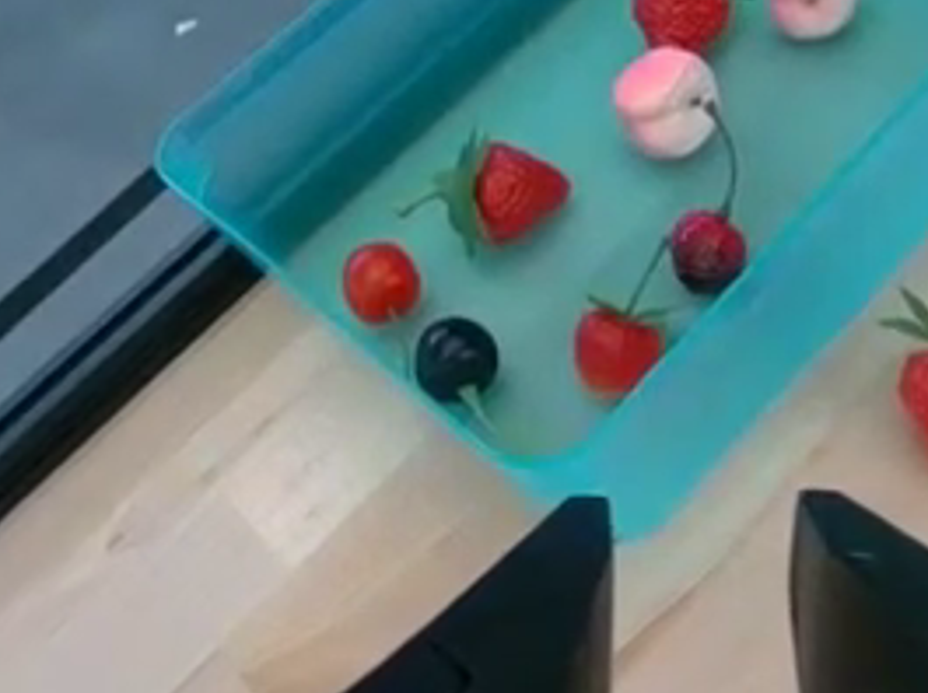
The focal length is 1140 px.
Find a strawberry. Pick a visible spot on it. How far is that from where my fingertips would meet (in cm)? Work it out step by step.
Where the fingertips would meet: at (675, 553), depth ≈ 11.0 cm
Strawberry: at (502, 187), depth ≈ 34.9 cm
Ahead = object depth - fingertip depth = 34.9 - 11.0 = 23.9 cm
Right of the fingertips ≈ -3.1 cm
Down from the fingertips ≈ -7.1 cm
Straight-line distance = √(ahead² + right² + down²) = √(23.9² + (-3.1)² + (-7.1)²) = 25.1 cm
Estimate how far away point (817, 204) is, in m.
0.27
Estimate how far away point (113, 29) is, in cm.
205.5
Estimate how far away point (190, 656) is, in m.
0.32
